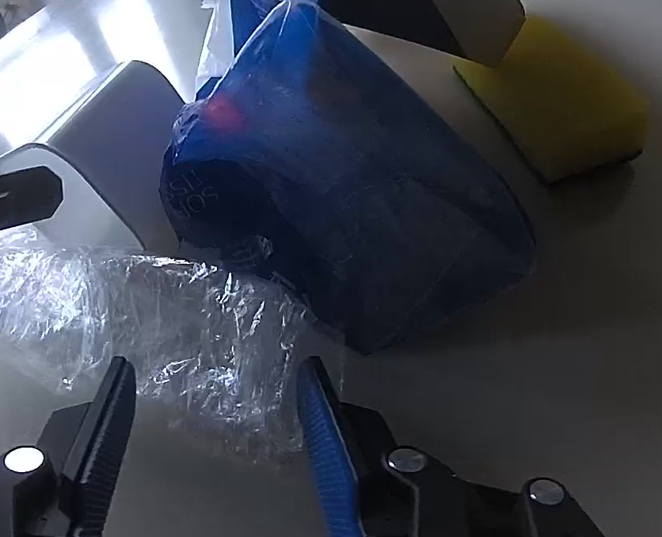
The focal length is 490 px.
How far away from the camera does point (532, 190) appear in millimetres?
180

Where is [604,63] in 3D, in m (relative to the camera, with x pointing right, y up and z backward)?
(0.126, 0.085, -0.177)

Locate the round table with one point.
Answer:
(655,385)

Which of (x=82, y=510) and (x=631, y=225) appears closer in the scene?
(x=82, y=510)

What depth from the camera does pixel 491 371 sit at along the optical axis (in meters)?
0.142

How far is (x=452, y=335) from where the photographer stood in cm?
15.1

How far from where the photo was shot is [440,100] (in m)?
0.220

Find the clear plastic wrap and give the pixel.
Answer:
[132,322]

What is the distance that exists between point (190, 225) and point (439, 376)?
8.8cm

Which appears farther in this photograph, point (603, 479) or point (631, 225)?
point (631, 225)

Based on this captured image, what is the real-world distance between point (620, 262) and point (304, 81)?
13.0cm

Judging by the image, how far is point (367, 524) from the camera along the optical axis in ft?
0.239

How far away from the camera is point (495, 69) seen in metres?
0.190

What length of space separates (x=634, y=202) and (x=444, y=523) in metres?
0.161

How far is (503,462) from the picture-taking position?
12.5 cm

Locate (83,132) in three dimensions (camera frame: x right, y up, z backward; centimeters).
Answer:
(-7.8, 4.4, -13.8)

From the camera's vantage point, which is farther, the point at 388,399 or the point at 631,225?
the point at 631,225

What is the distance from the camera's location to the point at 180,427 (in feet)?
0.460

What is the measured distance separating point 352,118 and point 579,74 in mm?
129
